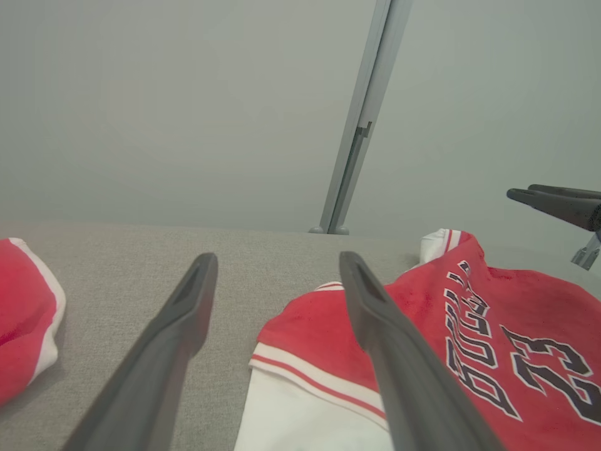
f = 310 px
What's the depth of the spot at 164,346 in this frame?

66 millimetres

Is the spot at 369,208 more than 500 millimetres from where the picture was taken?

Yes

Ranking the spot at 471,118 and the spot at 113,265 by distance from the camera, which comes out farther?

The spot at 471,118

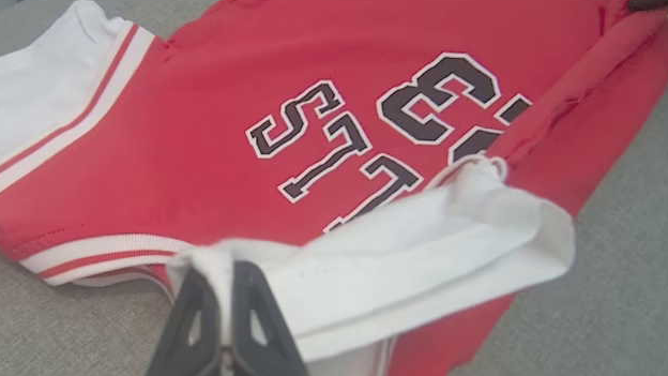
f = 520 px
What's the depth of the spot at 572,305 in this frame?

260 millimetres

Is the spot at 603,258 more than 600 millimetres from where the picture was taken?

No

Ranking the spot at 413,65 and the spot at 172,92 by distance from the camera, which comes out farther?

The spot at 413,65

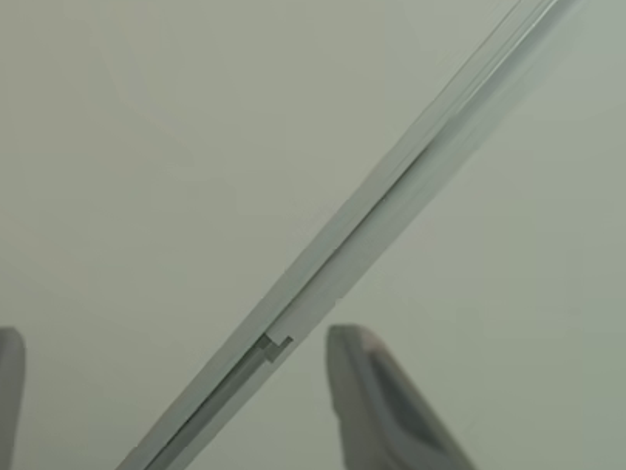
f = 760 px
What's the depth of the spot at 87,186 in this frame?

667 millimetres

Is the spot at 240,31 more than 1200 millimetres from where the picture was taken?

No

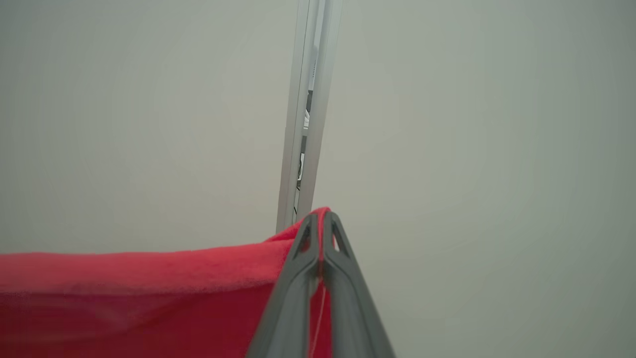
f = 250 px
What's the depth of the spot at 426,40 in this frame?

427 millimetres

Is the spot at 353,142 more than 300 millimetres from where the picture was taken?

Yes

